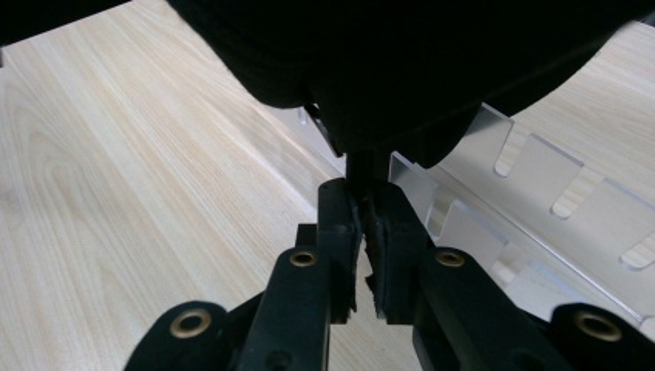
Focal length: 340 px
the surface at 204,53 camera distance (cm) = 33
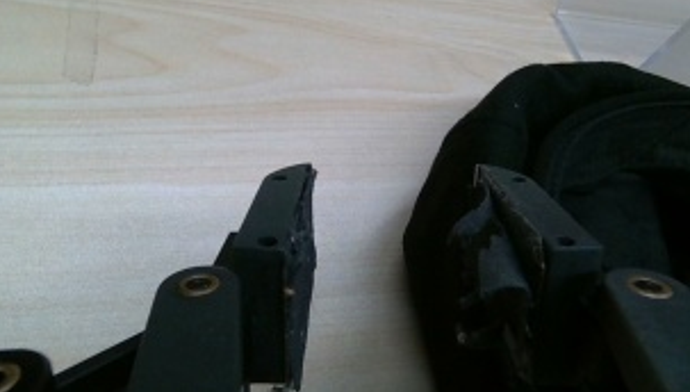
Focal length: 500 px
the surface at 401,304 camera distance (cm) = 16
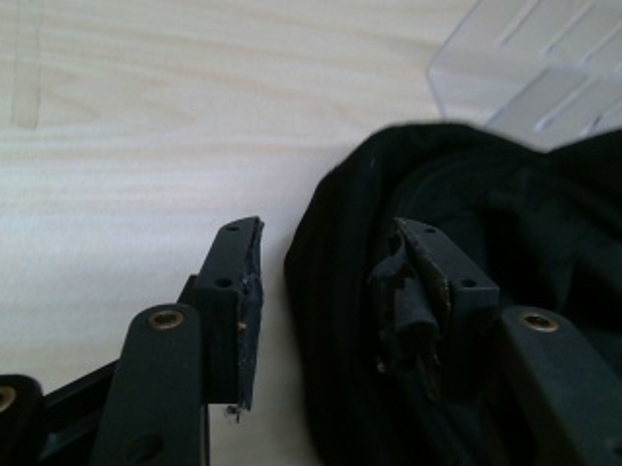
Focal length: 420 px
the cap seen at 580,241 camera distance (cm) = 19
